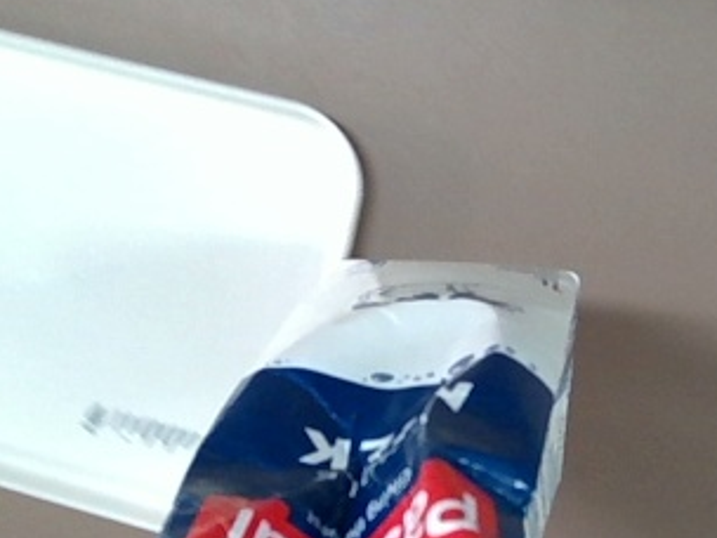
Operator: Estimate the camera's range to the point at [574, 491].
Robot: Approx. 0.421 m.
Operator: How much further from the lens than the point at [456, 390] is the point at [156, 291]?
Robot: Approx. 0.291 m.
Operator: How much distance separates the camera from the point at [38, 147]?
Robot: Approx. 0.451 m.
Operator: Is the point at [654, 244] further away from the camera than the point at [62, 491]?
Robot: No.
Operator: How far from the point at [156, 291] is the point at [666, 322]?
Robot: Approx. 0.240 m.
Operator: Depth of the point at [666, 322] from the viewer?
Robot: Approx. 0.400 m.
